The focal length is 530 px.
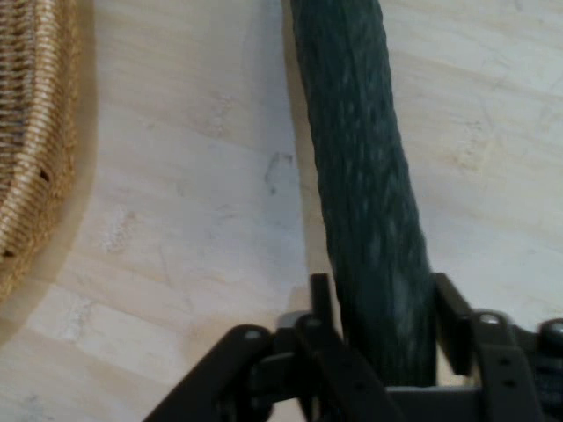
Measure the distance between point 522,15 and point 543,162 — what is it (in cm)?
7.5

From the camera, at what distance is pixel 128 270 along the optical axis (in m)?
0.265

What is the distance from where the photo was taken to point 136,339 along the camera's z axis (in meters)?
0.258

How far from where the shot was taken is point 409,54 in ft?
0.878

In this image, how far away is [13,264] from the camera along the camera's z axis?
22.6 centimetres

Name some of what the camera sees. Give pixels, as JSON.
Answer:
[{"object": "cucumber", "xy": [365, 202]}]

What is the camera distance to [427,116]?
26.1 centimetres

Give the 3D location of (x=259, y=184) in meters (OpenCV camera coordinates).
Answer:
(-0.012, -0.013, 0.265)

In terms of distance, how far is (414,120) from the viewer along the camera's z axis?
26.2 cm

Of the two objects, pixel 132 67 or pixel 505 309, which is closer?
pixel 505 309

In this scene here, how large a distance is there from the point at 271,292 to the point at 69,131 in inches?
4.86

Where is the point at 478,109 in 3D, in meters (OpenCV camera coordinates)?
(0.094, -0.049, 0.259)

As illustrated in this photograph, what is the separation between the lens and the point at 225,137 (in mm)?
272

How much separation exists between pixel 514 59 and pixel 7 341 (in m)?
0.284

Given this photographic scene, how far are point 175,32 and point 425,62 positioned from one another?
13.1 cm

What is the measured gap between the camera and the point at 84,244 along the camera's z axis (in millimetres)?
270
